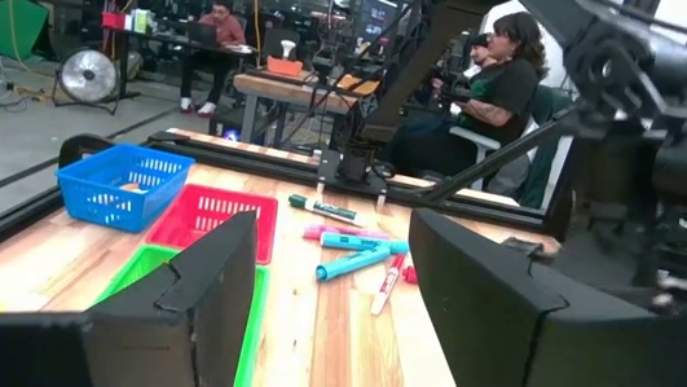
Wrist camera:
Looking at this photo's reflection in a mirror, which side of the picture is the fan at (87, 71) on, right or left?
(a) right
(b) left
(a)

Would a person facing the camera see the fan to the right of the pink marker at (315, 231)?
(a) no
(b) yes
(b)

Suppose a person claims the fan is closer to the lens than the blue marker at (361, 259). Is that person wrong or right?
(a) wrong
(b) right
(a)

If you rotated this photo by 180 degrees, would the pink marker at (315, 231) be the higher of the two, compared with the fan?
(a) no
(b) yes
(b)

